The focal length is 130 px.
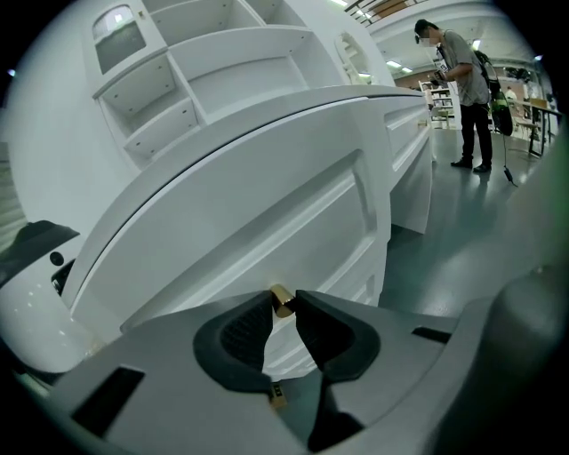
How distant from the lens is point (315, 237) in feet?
0.43

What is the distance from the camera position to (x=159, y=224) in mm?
75

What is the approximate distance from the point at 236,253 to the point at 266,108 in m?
0.11

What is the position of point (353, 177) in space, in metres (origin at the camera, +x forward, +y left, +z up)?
(0.132, -0.076, 0.053)

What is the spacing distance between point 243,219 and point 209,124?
7.0 cm

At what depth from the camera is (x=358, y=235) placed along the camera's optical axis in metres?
0.16

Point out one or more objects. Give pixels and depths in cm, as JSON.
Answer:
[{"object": "white drawer", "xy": [266, 222], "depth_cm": 11.1}, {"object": "small brass knob", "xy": [281, 299], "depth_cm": 10.9}]

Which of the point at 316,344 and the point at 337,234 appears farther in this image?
the point at 337,234

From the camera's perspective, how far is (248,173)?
95mm

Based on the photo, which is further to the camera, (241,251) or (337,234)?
(337,234)

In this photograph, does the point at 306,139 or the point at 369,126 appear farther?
the point at 369,126

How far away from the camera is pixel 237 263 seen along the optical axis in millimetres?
108

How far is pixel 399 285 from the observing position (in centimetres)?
53.4

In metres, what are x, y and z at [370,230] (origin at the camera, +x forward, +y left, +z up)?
(0.172, -0.122, -0.006)

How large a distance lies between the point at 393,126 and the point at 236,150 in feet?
0.84

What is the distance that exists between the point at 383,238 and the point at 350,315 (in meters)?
0.19

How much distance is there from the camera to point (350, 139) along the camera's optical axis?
0.366ft

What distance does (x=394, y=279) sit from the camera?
57.4cm
